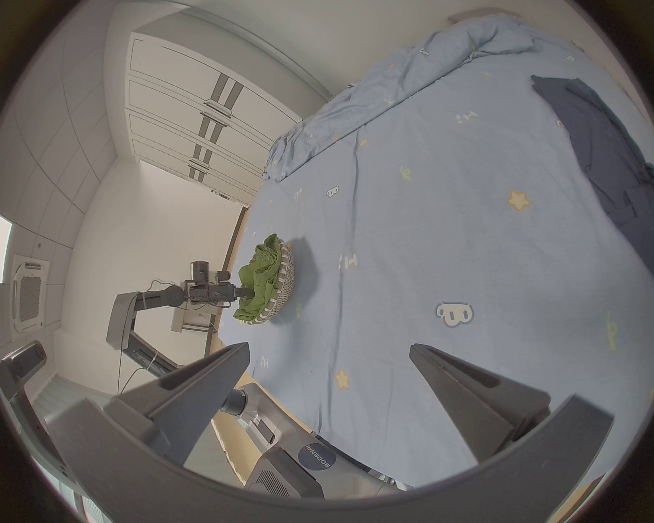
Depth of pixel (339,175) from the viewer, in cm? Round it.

about 52 cm

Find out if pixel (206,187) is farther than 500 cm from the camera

no

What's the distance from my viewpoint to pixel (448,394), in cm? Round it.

about 5 cm

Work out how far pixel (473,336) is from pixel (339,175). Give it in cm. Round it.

about 52 cm

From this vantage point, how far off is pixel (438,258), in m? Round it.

about 0.25 m

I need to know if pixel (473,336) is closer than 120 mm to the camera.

no

